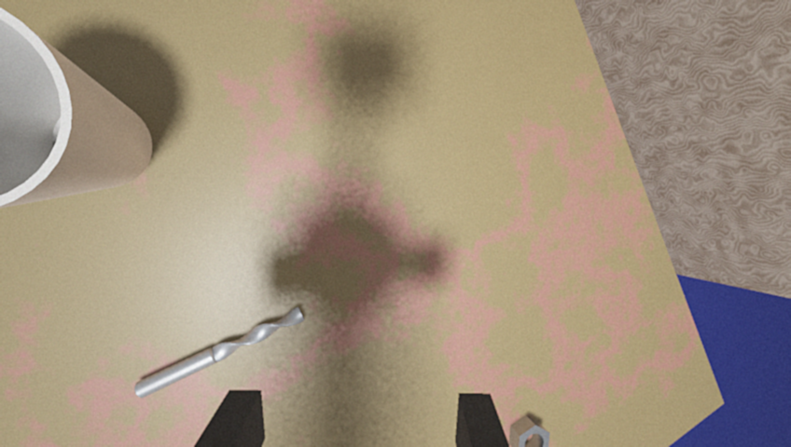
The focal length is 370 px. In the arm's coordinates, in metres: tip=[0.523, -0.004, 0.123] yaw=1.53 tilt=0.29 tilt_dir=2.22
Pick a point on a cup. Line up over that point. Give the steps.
Cup: pixel (33, 124)
Where the gripper would land: (336, 313)
Gap right in the picture: about -0.156 m
Gap up in the picture: about 0.114 m
Picture right, in the arm's axes = (cos(yaw), sin(yaw)) = (cos(1.53), sin(1.53)) = (0.041, 0.999)
Picture up, in the arm's axes = (-sin(yaw), cos(yaw)) = (-0.999, 0.041)
Move = gap right * picture right + gap up * picture up = -0.156 * (0.041, 0.999) + 0.114 * (-0.999, 0.041) = (-0.120, -0.151) m
Goal = tip + move = (0.523, -0.004) + (-0.120, -0.151) = (0.403, -0.155) m
Distance to move = sqrt((-0.120)^2 + (-0.151)^2) = 0.193 m
Lined up already (within 0.02 m)? 0.193 >= 0.02, so no
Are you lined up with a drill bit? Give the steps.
Drill bit: pixel (212, 356)
Where the gripper would land: (336, 313)
Gap right in the picture: about -0.075 m
Gap up in the picture: about -0.019 m
Picture right, in the arm's axes = (cos(yaw), sin(yaw)) = (cos(1.53), sin(1.53)) = (0.041, 0.999)
Picture up, in the arm's axes = (-sin(yaw), cos(yaw)) = (-0.999, 0.041)
Move = gap right * picture right + gap up * picture up = -0.075 * (0.041, 0.999) + (-0.019) * (-0.999, 0.041) = (0.016, -0.076) m
Goal = tip + move = (0.523, -0.004) + (0.016, -0.076) = (0.539, -0.080) m
Distance to move = sqrt(0.016^2 + (-0.076)^2) = 0.078 m
Lined up (within 0.02 m)? 0.078 >= 0.02, so no
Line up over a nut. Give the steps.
Nut: pixel (526, 429)
Where the gripper would land: (336, 313)
Gap right in the picture: about 0.142 m
Gap up in the picture: about -0.093 m
Picture right, in the arm's axes = (cos(yaw), sin(yaw)) = (cos(1.53), sin(1.53)) = (0.041, 0.999)
Picture up, in the arm's axes = (-sin(yaw), cos(yaw)) = (-0.999, 0.041)
Move = gap right * picture right + gap up * picture up = 0.142 * (0.041, 0.999) + (-0.093) * (-0.999, 0.041) = (0.099, 0.138) m
Goal = tip + move = (0.523, -0.004) + (0.099, 0.138) = (0.622, 0.134) m
Distance to move = sqrt(0.099^2 + 0.138^2) = 0.170 m
Lined up already (within 0.02 m)? 0.170 >= 0.02, so no
